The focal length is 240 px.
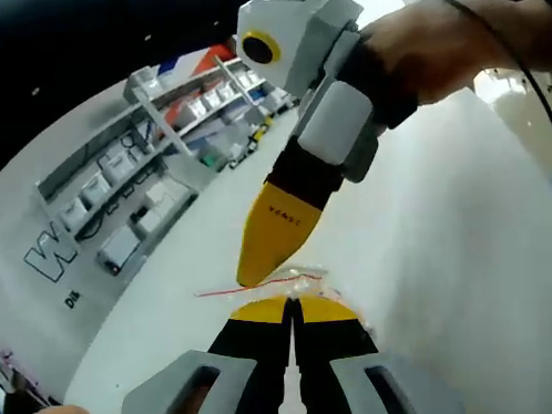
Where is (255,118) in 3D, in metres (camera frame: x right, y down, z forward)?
(-0.344, -1.407, 3.586)

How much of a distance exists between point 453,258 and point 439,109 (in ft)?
0.978

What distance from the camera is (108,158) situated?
2314 millimetres

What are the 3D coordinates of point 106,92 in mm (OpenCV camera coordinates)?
(-2430, -1554, 2380)

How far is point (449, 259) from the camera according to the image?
0.479 feet

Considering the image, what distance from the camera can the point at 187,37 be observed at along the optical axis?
9.990 ft

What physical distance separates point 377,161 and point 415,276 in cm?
21.3

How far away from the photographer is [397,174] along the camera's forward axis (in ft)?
0.893

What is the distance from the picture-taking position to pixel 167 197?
2.347 metres

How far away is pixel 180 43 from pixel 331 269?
431.8 cm

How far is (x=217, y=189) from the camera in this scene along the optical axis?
1.020m

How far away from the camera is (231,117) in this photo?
3.845 m

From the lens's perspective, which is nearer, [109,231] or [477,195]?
[477,195]

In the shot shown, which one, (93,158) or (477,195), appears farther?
(93,158)

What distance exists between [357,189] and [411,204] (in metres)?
0.098

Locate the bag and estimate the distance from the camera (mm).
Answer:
(306,282), 244 mm

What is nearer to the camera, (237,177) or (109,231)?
(237,177)

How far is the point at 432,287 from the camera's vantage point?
142mm
